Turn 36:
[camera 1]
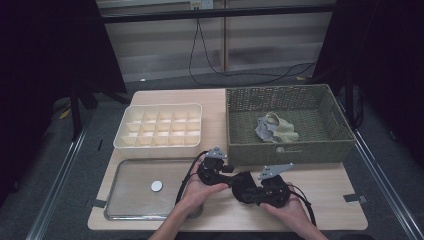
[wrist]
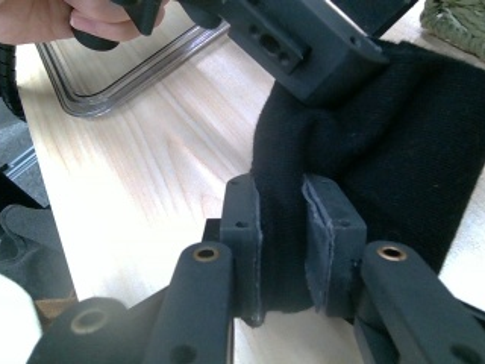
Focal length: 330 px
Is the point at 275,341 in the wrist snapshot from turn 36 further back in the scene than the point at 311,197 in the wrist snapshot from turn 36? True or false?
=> True.
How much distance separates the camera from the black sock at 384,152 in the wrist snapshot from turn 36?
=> Somewhere near 0.087m.
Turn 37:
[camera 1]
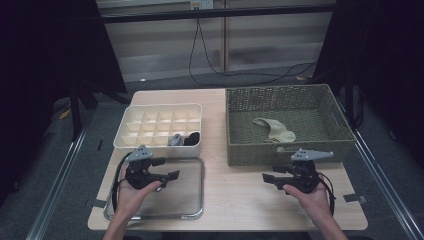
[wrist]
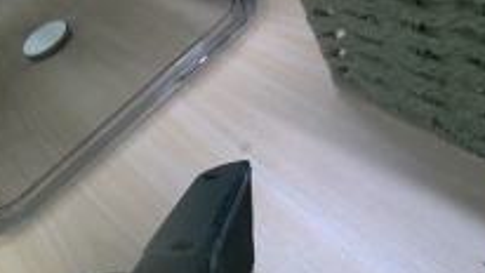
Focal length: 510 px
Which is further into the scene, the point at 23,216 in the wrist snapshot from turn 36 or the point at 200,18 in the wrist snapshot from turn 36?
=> I think the point at 23,216 in the wrist snapshot from turn 36.
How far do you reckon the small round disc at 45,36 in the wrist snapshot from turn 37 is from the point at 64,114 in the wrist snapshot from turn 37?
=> ~0.097m
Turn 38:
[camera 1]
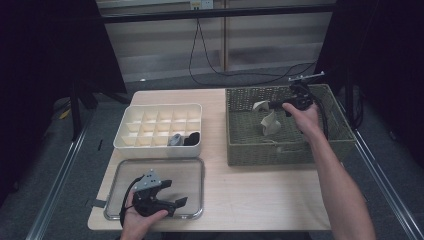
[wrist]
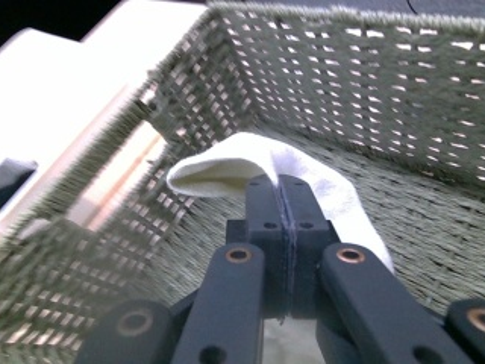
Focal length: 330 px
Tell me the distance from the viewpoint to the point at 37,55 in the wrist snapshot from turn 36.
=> Roughly 0.253m.
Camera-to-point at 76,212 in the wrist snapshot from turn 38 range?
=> Somewhere near 0.317m.
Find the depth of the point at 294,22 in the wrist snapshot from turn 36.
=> About 0.087m.
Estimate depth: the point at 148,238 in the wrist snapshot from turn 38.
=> Approximately 0.260m.
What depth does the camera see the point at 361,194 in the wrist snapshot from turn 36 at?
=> 0.089m, roughly.
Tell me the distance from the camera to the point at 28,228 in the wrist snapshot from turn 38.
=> 0.187m, roughly.
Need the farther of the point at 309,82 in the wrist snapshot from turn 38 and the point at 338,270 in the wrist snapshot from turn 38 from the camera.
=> The point at 309,82 in the wrist snapshot from turn 38 is further.
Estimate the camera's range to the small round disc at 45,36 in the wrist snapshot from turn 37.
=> Its depth is about 0.403m.
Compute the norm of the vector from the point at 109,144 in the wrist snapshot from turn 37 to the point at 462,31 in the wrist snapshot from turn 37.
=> Around 0.203m, point to point.
